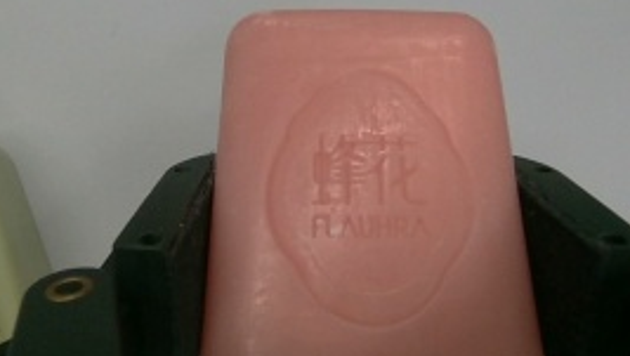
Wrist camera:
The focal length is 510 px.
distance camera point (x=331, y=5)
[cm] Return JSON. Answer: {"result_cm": 23.0}
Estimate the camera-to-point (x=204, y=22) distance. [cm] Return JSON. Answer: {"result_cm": 22.4}
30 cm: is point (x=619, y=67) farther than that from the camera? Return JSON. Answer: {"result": false}
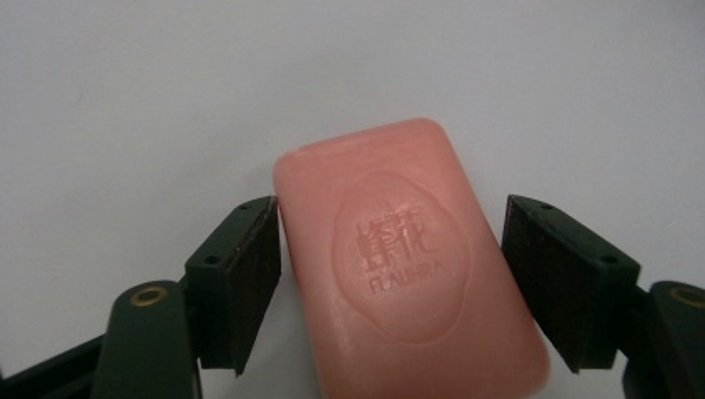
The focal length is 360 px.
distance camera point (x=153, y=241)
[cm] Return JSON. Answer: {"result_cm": 12.0}
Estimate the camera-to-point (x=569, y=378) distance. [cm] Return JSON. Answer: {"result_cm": 9.9}
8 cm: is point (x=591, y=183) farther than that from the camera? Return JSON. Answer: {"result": true}
